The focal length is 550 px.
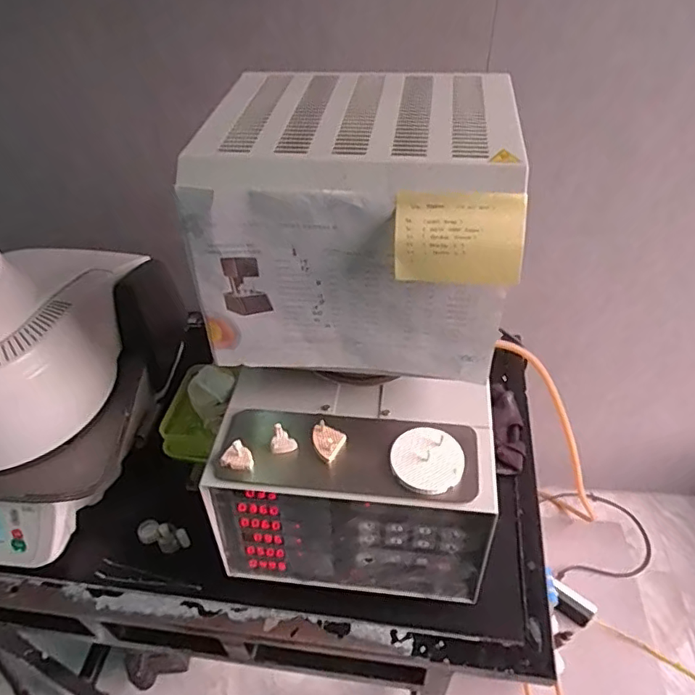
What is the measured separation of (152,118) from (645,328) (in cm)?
101.1

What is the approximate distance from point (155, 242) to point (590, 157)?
0.792 m

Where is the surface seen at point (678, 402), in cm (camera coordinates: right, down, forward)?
(78.3, 13.0, 129.4)

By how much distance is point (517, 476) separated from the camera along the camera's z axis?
83.6 centimetres

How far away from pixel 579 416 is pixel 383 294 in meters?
1.003

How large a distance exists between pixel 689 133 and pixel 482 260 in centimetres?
66.4

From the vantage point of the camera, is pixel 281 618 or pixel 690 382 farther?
pixel 690 382

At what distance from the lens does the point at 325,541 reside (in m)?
0.652

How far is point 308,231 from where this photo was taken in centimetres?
47.2

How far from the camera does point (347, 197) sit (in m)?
0.448

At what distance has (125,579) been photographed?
74.5cm

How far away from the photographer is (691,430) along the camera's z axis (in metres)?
1.364

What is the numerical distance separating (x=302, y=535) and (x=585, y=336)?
0.808 meters

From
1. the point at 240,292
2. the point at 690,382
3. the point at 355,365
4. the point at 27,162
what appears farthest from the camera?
the point at 690,382

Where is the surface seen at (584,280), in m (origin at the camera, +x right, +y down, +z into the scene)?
(0.458, -0.130, 1.058)

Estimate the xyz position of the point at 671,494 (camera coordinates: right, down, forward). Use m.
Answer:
(0.923, 0.419, 1.558)

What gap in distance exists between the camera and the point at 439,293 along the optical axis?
495 mm

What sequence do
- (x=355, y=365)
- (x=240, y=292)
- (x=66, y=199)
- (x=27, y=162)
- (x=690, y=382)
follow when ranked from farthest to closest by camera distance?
(x=690, y=382) → (x=66, y=199) → (x=27, y=162) → (x=355, y=365) → (x=240, y=292)

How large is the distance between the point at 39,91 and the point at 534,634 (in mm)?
868

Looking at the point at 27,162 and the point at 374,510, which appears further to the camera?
the point at 27,162

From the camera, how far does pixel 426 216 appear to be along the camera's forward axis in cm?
44.2

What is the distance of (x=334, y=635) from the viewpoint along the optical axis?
0.688 metres

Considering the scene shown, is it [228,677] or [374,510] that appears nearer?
[374,510]
